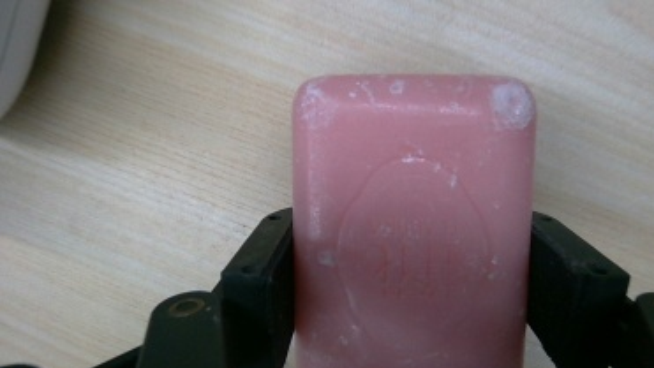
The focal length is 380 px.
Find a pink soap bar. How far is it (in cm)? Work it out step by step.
Pixel: (413, 145)
Opposite edges: (295, 245), (527, 245)
Span in pixels = 527 - 295 = 232 px
True span ≈ 4.9 cm
Depth = focal length * true span / span in pixels = 380 * 4.9 / 232 = 8.0 cm
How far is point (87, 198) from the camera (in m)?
0.13
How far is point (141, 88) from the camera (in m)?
0.13
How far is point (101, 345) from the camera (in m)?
0.14
